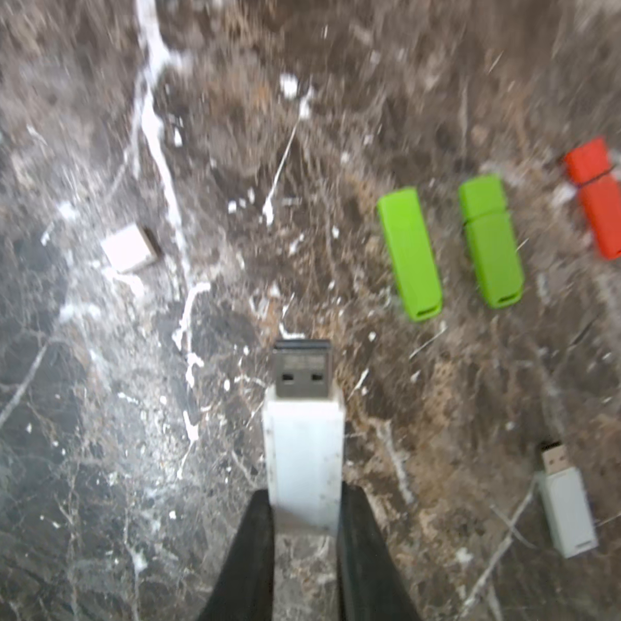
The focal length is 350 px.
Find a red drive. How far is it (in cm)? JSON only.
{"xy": [587, 161], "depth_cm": 17.2}
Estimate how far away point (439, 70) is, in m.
0.173
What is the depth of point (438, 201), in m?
0.175
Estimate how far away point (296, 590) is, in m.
0.177
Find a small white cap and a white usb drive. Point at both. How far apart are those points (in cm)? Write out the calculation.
Small white cap: at (127, 248), depth ≈ 15.8 cm
White usb drive: at (560, 481), depth ≈ 17.8 cm
Offset across the image ≈ 23.7 cm
Depth offset = 17.8 − 15.8 = 2.0 cm
Total distance = √(offset across the image² + depth offset²) = √(23.7² + 2.0²) = 23.8 cm
